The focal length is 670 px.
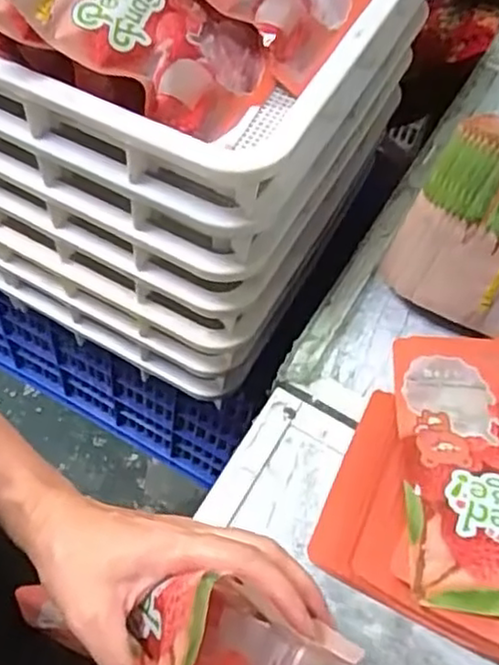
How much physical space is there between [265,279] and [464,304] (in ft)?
0.590

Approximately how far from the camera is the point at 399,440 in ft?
1.847

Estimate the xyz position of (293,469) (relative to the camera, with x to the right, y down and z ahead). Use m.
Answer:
(0.033, 0.112, 0.573)

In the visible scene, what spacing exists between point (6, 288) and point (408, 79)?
0.665 metres

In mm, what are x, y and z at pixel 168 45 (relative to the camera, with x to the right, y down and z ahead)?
(-64, -227, 507)

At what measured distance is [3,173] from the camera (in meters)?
0.619

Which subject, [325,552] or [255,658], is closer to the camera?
[255,658]

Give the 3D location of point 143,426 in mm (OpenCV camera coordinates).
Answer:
(-189, 161, 1168)

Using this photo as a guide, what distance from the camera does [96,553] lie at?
362 millimetres

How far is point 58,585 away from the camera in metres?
0.354

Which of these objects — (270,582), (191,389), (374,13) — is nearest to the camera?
(270,582)

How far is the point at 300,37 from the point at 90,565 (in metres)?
0.462

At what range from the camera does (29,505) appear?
380 millimetres

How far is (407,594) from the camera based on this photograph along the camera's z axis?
0.503 m

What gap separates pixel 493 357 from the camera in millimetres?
613

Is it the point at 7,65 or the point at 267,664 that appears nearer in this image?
the point at 267,664

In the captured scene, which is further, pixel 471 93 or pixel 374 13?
pixel 471 93

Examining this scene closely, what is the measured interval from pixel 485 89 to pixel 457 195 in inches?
12.75

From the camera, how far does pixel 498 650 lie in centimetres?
50.3

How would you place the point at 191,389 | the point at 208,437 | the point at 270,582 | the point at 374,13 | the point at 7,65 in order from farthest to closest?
the point at 208,437 > the point at 191,389 > the point at 374,13 > the point at 7,65 > the point at 270,582

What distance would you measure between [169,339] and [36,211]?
199mm

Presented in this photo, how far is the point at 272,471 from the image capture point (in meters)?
0.569

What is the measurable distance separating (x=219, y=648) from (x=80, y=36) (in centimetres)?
42.3
